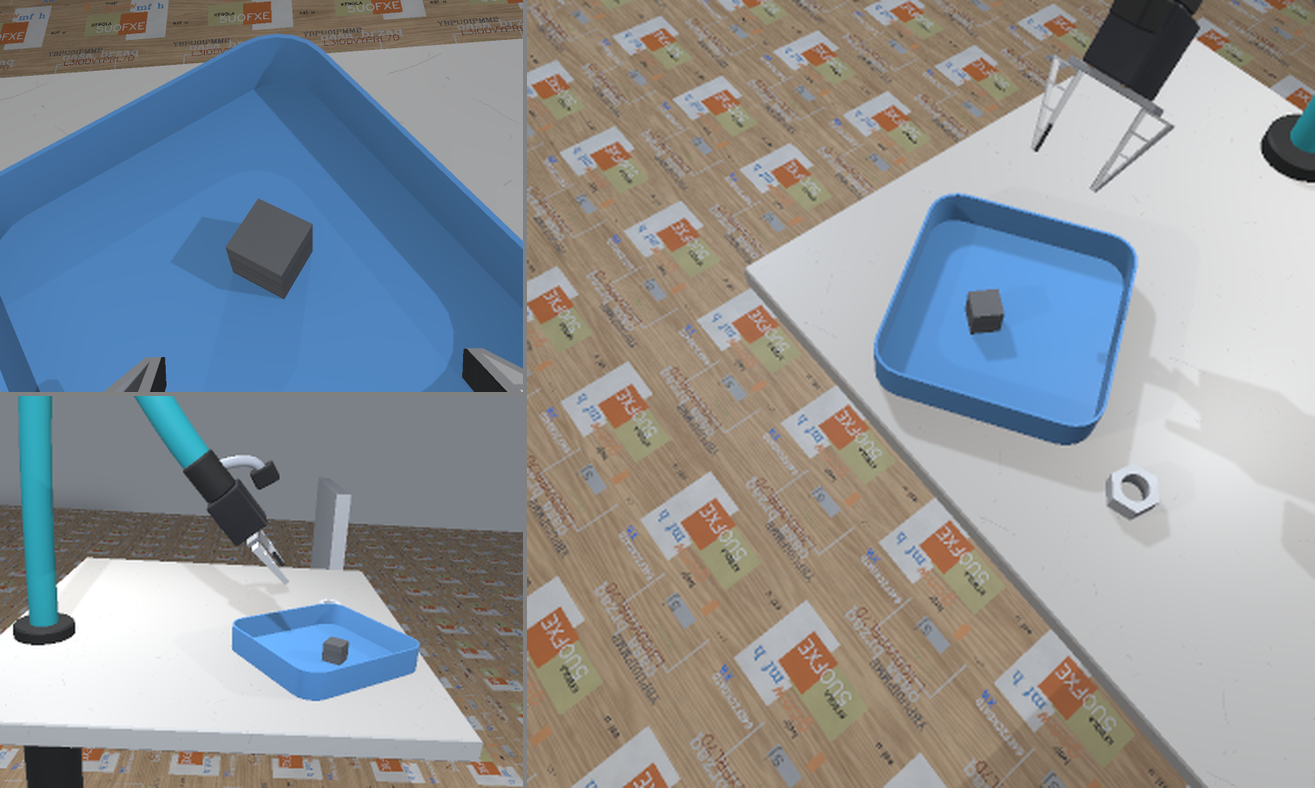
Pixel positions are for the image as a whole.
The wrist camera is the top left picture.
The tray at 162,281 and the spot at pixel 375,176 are 125 mm apart.
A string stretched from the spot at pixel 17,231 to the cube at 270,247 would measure 145 mm.
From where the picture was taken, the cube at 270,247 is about 247 mm away.
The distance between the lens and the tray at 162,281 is 274 mm.
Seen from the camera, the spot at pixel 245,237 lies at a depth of 251 mm.
